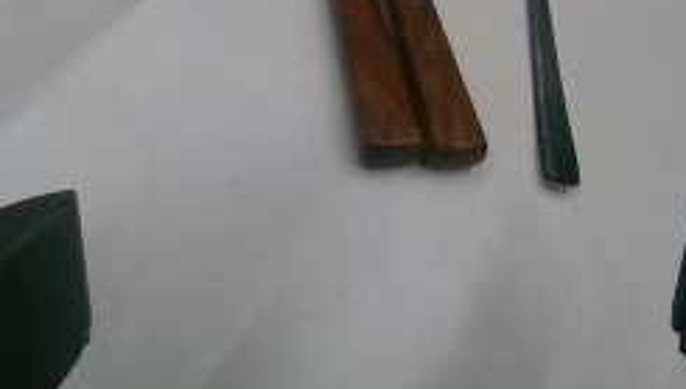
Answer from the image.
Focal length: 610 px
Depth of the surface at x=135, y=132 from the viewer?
The camera is 16 cm from the surface at x=135, y=132.
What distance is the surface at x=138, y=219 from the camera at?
Approximately 15 cm.
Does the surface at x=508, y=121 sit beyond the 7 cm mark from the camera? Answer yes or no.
yes
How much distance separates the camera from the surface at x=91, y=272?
Looks like 14 cm.
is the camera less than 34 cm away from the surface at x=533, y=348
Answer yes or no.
yes
